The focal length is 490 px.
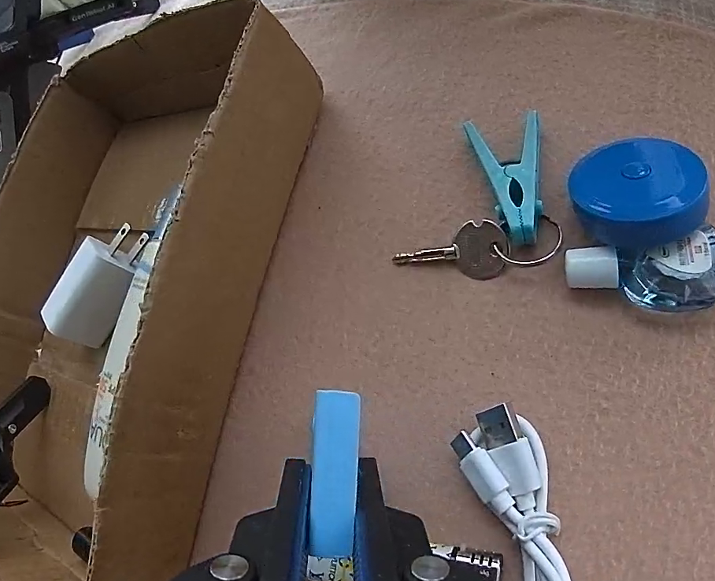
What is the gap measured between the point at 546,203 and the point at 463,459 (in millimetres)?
94

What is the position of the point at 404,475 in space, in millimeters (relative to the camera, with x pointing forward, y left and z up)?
(152, -16, -61)

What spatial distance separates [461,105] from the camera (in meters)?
0.19

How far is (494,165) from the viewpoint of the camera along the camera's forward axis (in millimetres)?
163

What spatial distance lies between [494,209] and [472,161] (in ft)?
0.07

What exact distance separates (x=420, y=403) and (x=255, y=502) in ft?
0.24

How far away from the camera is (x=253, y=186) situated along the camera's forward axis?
0.18 meters

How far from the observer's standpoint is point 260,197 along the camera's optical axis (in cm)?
18.2

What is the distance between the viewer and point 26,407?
20.2cm

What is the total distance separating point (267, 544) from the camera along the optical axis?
3.23 inches

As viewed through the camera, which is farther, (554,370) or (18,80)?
(18,80)

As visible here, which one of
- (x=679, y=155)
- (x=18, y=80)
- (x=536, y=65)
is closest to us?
(x=679, y=155)

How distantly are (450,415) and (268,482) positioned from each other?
7.2cm

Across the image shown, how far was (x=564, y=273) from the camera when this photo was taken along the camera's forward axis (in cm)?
15.4

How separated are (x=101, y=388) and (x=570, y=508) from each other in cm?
17.8

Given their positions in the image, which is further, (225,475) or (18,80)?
(18,80)

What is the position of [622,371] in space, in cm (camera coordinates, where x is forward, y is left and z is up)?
(13.6, -8.4, -2.4)

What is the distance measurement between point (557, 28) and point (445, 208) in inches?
4.32

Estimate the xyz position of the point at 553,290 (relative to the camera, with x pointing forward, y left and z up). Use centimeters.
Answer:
(15.4, -6.6, 0.1)

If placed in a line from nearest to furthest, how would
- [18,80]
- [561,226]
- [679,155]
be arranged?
[679,155] → [561,226] → [18,80]

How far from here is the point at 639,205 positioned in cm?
12.5

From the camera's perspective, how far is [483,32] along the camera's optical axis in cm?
20.1
